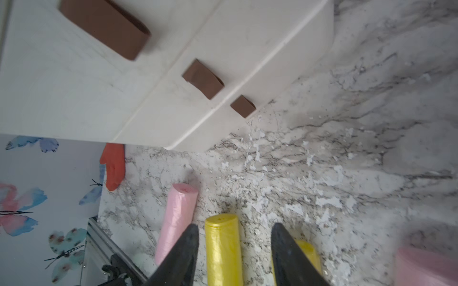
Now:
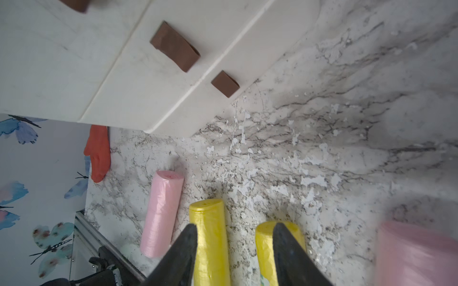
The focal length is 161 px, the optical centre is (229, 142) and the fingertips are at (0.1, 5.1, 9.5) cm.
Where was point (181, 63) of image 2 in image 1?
[206, 92]
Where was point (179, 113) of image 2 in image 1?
[198, 132]
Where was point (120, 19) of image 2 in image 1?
[160, 60]
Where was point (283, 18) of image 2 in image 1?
[300, 49]
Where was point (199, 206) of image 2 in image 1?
[215, 222]
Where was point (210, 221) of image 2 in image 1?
[226, 237]
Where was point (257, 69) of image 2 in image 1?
[273, 92]
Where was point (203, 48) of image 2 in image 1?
[226, 78]
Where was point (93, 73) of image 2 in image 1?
[130, 103]
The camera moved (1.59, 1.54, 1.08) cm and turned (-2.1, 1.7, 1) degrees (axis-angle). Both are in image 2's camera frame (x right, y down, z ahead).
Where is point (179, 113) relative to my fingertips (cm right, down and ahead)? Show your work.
Match in image 1: (198, 132)
Lens distortion: small
Without the rotation = (198, 132) rotated by (2.1, -1.7, -1) degrees = (193, 127)
Shift in x = 193 - 179 = 14 px
Pixels from centre = 193 - 229 = -36 px
Depth = (focal length * move right - pixels from centre * move ahead) / shift = (161 * 1.59 - (-36) * 1.08) / 14 = (255.99 - (-38.88)) / 14 = 294.87 / 14 = 21.1 cm
Right of the camera ≈ -6.6 cm
Down from the camera ≈ -3.5 cm
Offset = (right, down, depth) - fingertips = (-6.6, -3.5, 21.1) - (0.1, 5.1, 9.5) = (-6.7, -8.6, 11.6) cm
Between the fingers? no
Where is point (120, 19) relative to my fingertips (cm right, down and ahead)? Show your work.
Match in image 1: (160, 60)
Lens distortion: small
Without the rotation = (160, 60) rotated by (2.1, -1.7, -1) degrees = (151, 53)
Shift in y = 53 - 19 = 34 px
Pixels from centre = 53 - 142 = -89 px
Depth = (focal length * move down - pixels from centre * move ahead) / shift = (161 * 1.54 - (-89) * 1.08) / 34 = (247.94 - (-96.12)) / 34 = 344.06 / 34 = 10.1 cm
Right of the camera ≈ -6.9 cm
Down from the camera ≈ -7.2 cm
Offset = (right, down, depth) - fingertips = (-6.9, -7.2, 10.1) - (0.1, 5.1, 9.5) = (-7.0, -12.3, 0.6) cm
Between the fingers? no
